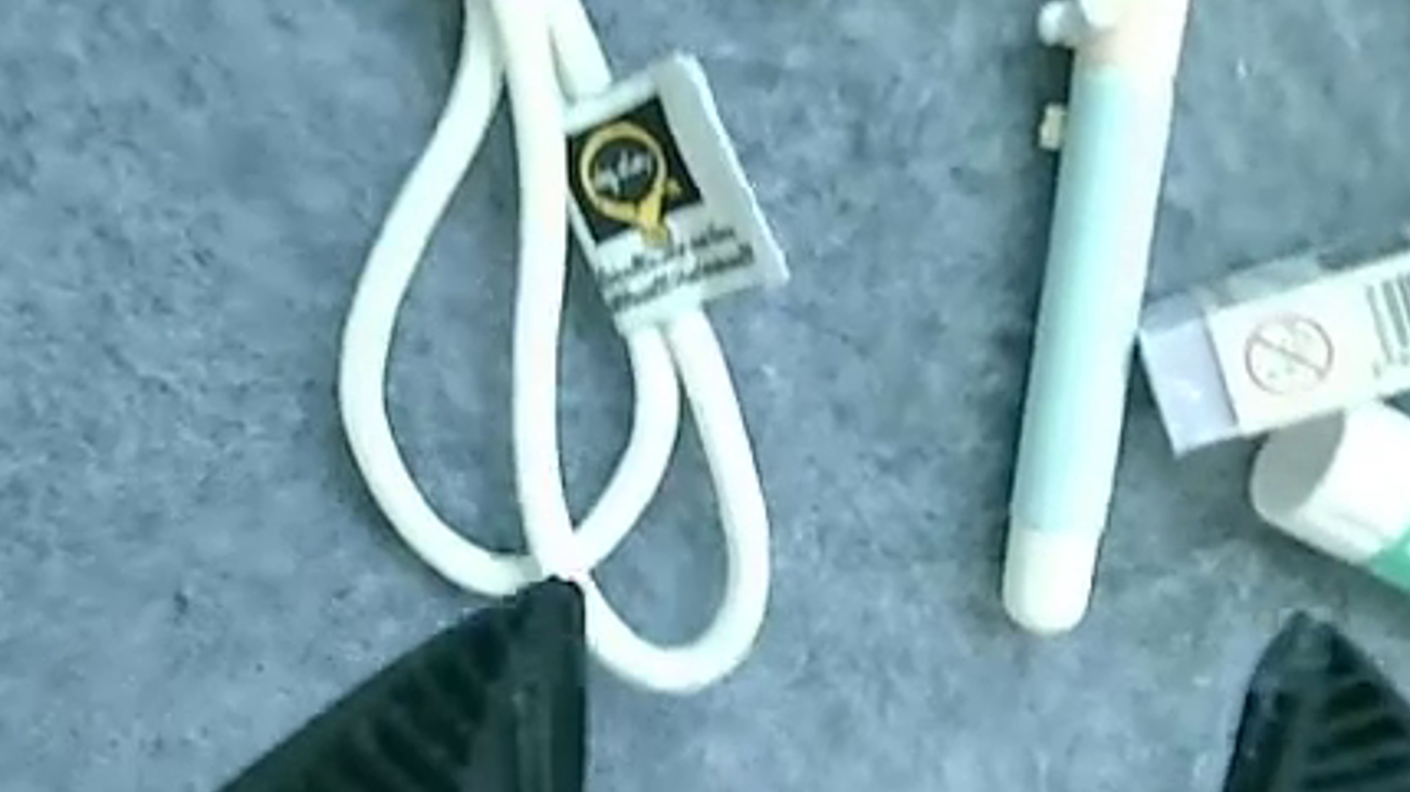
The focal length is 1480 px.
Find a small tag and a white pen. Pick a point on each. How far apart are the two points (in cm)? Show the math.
Small tag: pixel (672, 231), depth ≈ 17.9 cm
White pen: pixel (1125, 24), depth ≈ 17.4 cm
Difference in the image plane ≈ 5.8 cm
Depth difference = 17.9 - 17.4 = 0.5 cm
Total distance = √(difference in the image plane² + depth difference²) = √(5.8² + 0.5²) = 5.8 cm
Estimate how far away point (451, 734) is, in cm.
10.6
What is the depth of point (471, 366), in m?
0.192
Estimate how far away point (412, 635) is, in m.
0.200
